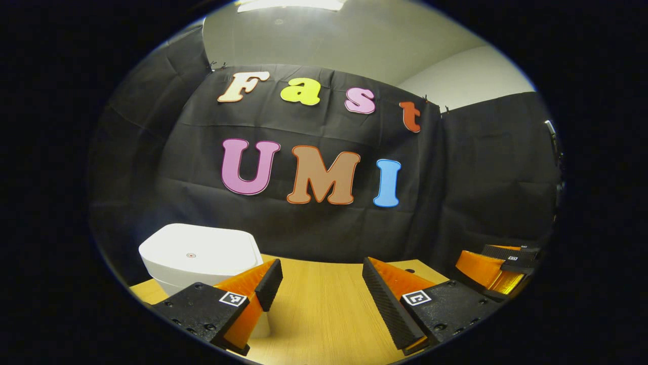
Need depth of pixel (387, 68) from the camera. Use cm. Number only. 141.2
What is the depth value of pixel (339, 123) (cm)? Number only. 75.9
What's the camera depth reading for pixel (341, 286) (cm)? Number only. 48.4
